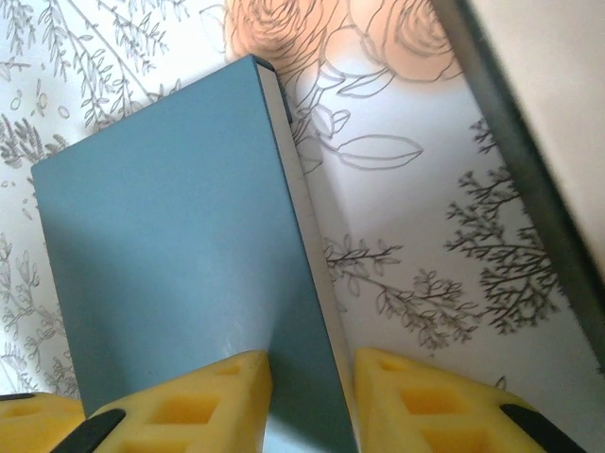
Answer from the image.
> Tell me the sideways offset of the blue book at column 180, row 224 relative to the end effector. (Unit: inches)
left 1.4 in
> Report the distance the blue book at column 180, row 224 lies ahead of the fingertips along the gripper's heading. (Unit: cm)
2.1 cm
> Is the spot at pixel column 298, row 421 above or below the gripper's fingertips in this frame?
below
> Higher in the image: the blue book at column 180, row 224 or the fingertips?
the blue book at column 180, row 224
